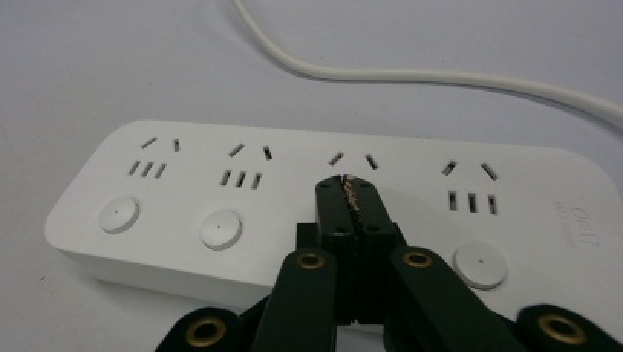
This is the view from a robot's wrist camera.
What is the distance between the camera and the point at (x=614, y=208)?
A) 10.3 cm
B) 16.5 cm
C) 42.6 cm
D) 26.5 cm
A
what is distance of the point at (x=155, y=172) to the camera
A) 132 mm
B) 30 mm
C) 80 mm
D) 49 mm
A
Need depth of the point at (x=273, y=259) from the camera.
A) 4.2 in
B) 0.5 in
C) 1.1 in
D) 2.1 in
A
